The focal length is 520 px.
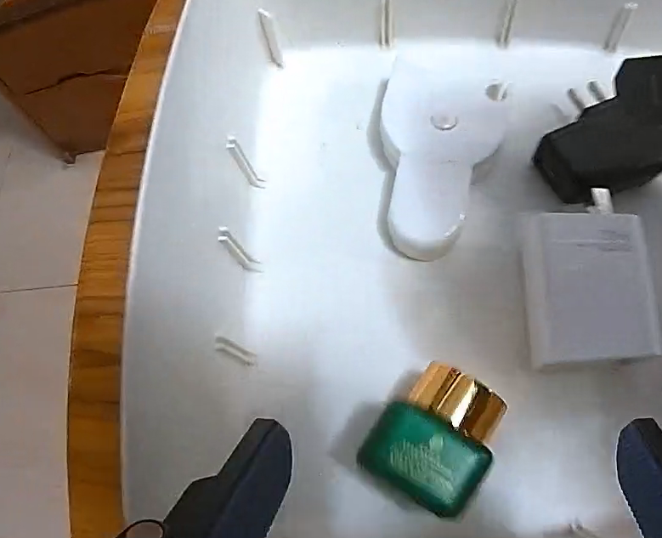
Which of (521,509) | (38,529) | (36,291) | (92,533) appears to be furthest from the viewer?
(36,291)

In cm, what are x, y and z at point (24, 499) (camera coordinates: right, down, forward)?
(-64.0, 43.2, 84.1)

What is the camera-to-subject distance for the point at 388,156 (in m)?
0.212

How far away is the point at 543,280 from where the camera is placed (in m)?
0.167

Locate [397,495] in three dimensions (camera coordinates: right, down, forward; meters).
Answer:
(0.021, 0.081, 0.173)

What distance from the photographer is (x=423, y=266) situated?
20.1cm

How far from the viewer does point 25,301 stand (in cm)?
97.5

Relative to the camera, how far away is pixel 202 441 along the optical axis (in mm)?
147

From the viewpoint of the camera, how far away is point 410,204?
0.193m

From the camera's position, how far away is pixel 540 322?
0.165 m

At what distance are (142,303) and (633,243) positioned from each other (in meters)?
0.161

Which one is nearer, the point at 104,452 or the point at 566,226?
the point at 566,226

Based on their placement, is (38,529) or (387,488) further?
(38,529)

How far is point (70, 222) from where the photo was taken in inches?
40.07

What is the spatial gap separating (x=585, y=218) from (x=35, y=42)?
87.1 centimetres

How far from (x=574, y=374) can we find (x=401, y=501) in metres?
0.080

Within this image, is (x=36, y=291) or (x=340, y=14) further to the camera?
(x=36, y=291)

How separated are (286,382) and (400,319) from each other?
0.049 m

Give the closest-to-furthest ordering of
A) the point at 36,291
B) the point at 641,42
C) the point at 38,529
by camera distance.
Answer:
the point at 641,42
the point at 38,529
the point at 36,291

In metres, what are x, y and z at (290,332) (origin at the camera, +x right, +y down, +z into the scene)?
(-0.016, 0.024, 0.199)

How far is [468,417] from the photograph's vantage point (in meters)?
0.154

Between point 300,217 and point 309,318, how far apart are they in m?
0.042
